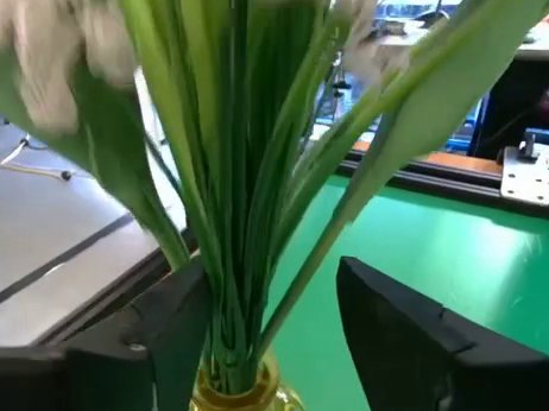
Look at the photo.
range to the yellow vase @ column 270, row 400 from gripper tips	4.6 cm
